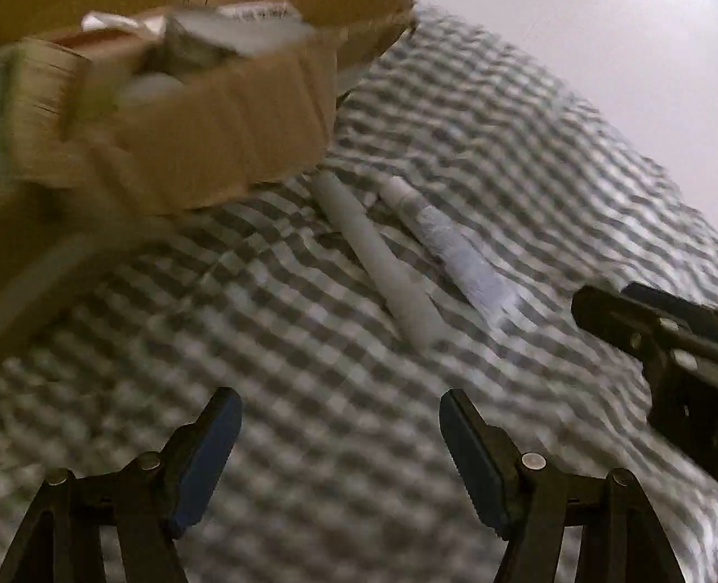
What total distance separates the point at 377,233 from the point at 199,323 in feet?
0.410

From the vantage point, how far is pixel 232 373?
17.6 cm

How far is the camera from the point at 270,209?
0.219 m

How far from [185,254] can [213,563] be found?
18.6 cm

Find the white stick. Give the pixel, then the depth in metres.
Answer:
(380,258), 0.216 metres

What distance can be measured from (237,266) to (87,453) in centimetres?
15.0

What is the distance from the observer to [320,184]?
238 millimetres

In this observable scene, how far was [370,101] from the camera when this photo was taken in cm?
25.0

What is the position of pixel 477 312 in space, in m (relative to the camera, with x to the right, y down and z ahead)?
(0.080, 0.014, 0.221)

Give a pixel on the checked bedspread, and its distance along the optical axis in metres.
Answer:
(296, 563), 0.137 metres

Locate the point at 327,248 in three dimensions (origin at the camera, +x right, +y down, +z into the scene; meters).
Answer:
(-0.020, -0.028, 0.221)

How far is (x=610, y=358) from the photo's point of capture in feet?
0.686

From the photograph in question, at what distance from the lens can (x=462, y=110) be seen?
0.798 feet

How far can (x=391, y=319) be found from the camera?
0.700 ft

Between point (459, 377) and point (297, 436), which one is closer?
point (297, 436)

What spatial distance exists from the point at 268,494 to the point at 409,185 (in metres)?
0.218

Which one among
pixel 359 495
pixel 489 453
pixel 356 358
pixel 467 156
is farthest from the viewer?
pixel 467 156

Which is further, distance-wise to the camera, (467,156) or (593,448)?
(467,156)

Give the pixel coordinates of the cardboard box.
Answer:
(219, 147)

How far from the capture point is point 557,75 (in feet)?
0.835
